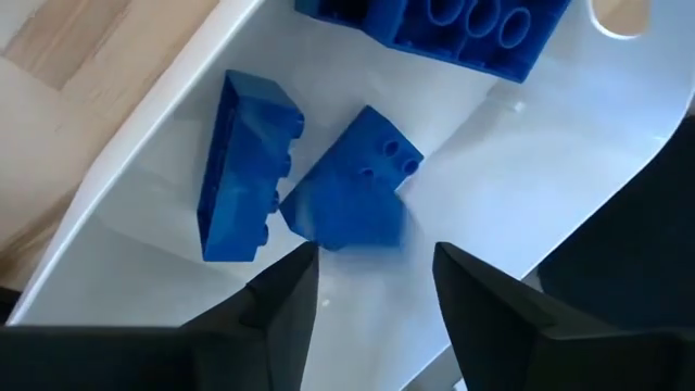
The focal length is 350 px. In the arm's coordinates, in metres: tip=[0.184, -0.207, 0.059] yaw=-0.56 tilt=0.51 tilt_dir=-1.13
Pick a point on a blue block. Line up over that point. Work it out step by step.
Blue block: at (358, 186)
Going straight down, the gripper lands at: (305, 159)
Gap right in the picture ~ 0.017 m
Gap up in the picture ~ -0.008 m
Picture right, in the arm's axes = (cos(yaw), sin(yaw)) = (cos(-0.56), sin(-0.56)) = (0.847, -0.531)
Picture up, in the arm's axes = (-sin(yaw), cos(yaw)) = (0.531, 0.847)
Move = gap right * picture right + gap up * picture up = 0.017 * (0.847, -0.531) + (-0.008) * (0.531, 0.847) = (0.010, -0.016) m
Goal = tip + move = (0.184, -0.207) + (0.010, -0.016) = (0.194, -0.223) m
Length of the move = sqrt(0.010**2 + (-0.016)**2) = 0.019 m
Lined up before the move (within 0.02 m)? 0.019 < 0.02, so yes
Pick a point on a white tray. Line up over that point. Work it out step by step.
White tray: at (565, 163)
Going straight down, the gripper lands at: (305, 159)
Gap right in the picture ~ 0.097 m
Gap up in the picture ~ 0.003 m
Picture right, in the arm's axes = (cos(yaw), sin(yaw)) = (cos(-0.56), sin(-0.56)) = (0.847, -0.531)
Picture up, in the arm's axes = (-sin(yaw), cos(yaw)) = (0.531, 0.847)
Move = gap right * picture right + gap up * picture up = 0.097 * (0.847, -0.531) + 0.003 * (0.531, 0.847) = (0.084, -0.049) m
Goal = tip + move = (0.184, -0.207) + (0.084, -0.049) = (0.268, -0.256) m
Length of the move = sqrt(0.084**2 + (-0.049)**2) = 0.097 m
Lined up before the move (within 0.02 m)? 0.097 >= 0.02, so no
